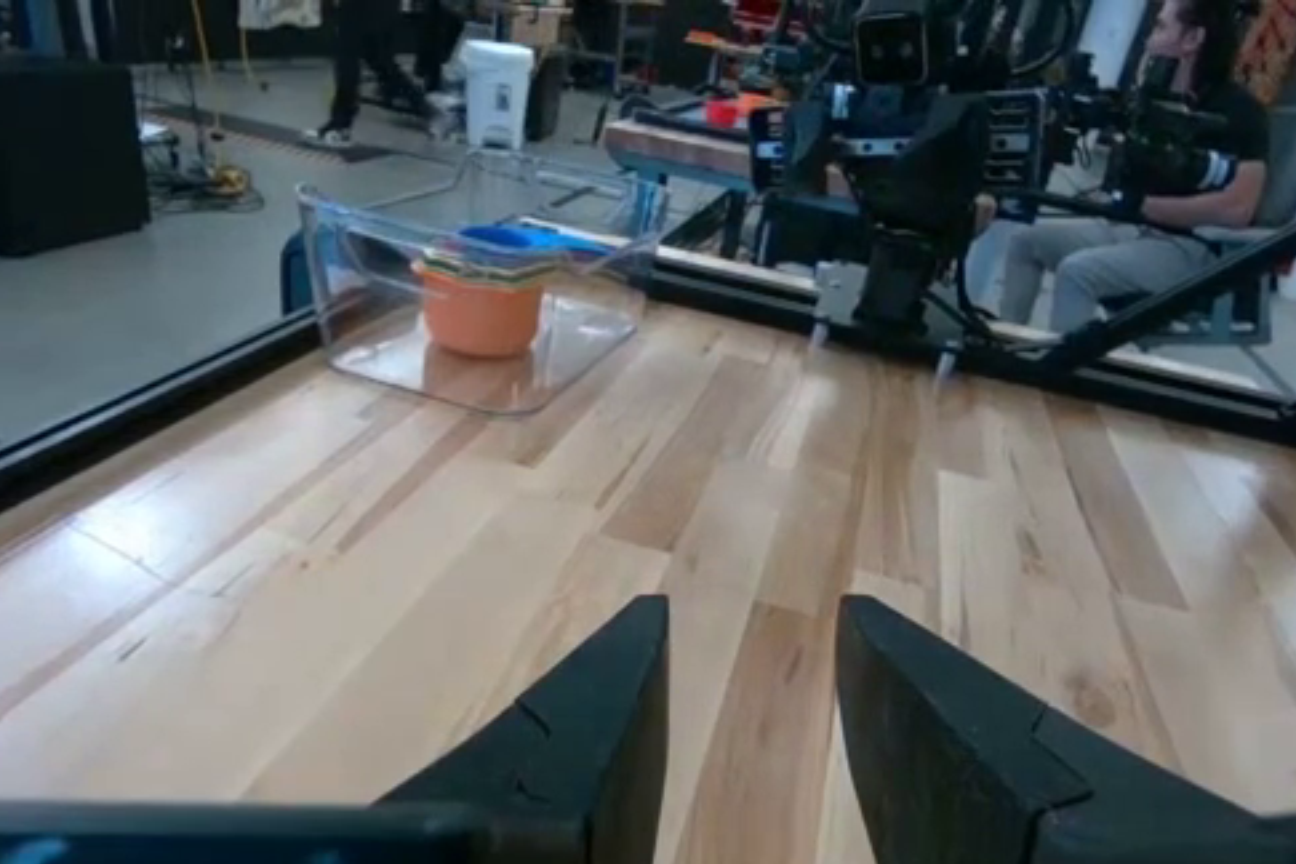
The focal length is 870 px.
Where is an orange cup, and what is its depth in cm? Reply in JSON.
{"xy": [481, 316], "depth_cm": 51.2}
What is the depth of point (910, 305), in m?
0.71
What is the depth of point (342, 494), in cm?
42.4
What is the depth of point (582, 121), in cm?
499.2
